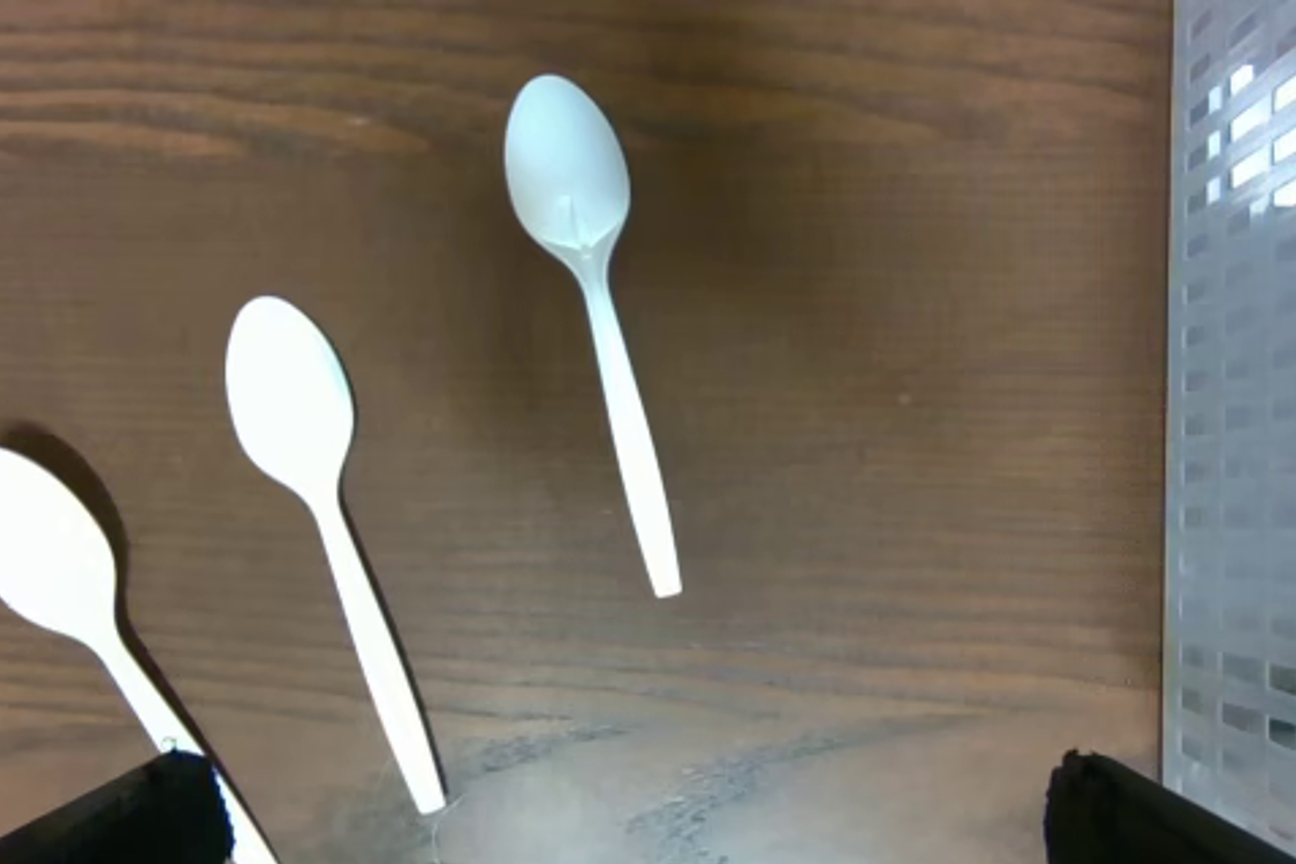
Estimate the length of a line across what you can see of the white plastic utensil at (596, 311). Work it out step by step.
Real size ≈ 16.8 cm
Opposite edges: (544, 76), (660, 596)
Apparent size = √((660 - 544)² + (596 - 76)²) = 533 px
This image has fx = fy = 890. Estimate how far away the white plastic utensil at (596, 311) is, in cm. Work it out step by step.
Depth = focal length × real size / apparent size = 890 × 16.8 / 533 = 28.1 cm
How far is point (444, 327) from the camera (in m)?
0.277
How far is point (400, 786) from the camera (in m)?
0.273
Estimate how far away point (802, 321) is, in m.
0.276
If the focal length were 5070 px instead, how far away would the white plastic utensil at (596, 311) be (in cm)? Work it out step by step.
Depth = focal length × real size / apparent size = 5070 × 16.8 / 533 = 159.8 cm
